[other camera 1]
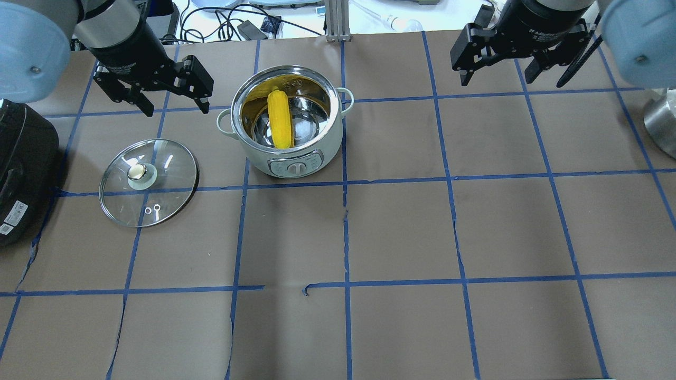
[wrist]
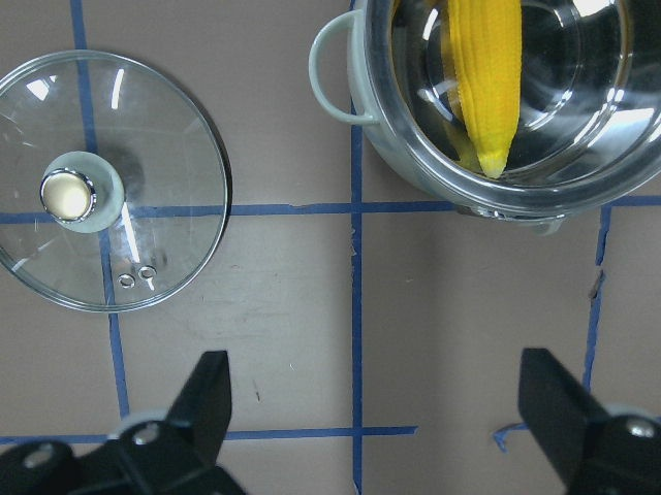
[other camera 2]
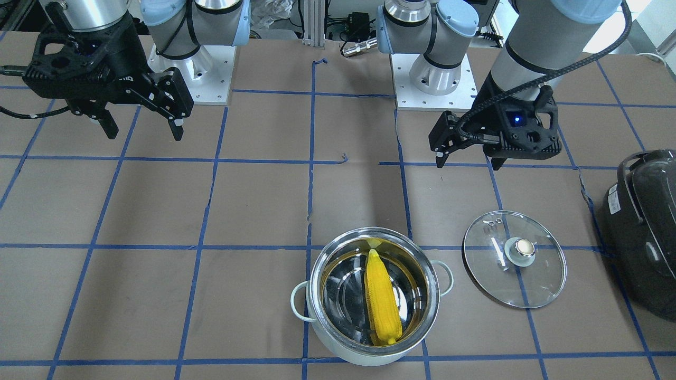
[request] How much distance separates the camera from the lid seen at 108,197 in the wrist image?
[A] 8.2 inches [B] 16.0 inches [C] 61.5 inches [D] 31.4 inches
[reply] [B]
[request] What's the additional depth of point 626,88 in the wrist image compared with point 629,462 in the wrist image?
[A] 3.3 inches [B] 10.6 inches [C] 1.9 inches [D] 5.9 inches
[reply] [B]
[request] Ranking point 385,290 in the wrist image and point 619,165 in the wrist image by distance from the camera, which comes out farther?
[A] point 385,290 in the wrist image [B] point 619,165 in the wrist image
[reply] [A]
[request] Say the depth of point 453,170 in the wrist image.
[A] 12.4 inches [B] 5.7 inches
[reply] [A]
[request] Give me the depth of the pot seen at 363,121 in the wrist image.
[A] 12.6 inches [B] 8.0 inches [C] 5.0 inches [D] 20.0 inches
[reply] [A]
